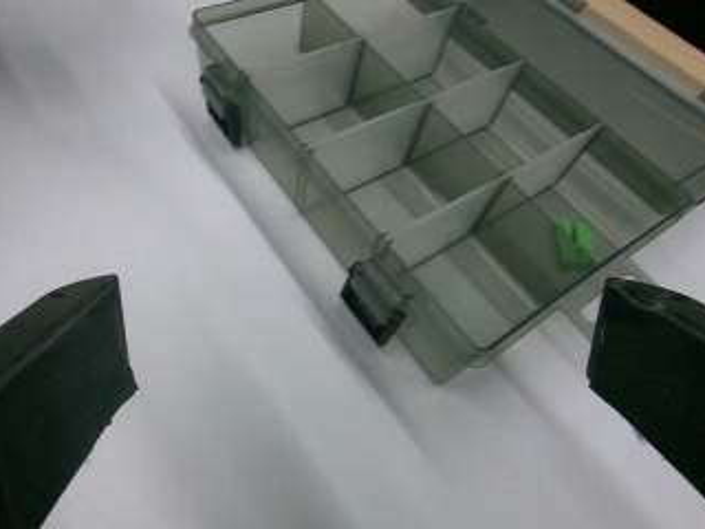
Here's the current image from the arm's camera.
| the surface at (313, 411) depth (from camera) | 17.3 centimeters. |
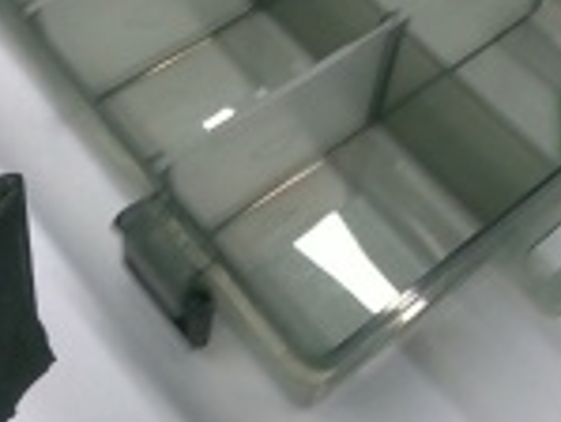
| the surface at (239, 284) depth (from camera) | 14.6 centimeters. |
